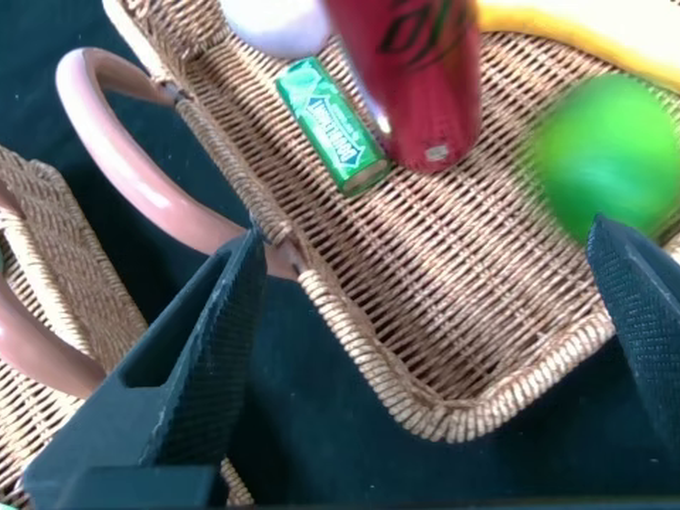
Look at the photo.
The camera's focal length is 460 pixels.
1. How wide is the green gum pack near 327,126 from the gripper's point of view, in centimetres?
~2.6 centimetres.
2. Work out how far the red can near 412,78 is from the green gum pack near 327,126. (Unit: centimetres)
~7.4 centimetres.
3. Distance from camera: which is greater, the green gum pack near 327,126 or the red can near 412,78?
The green gum pack.
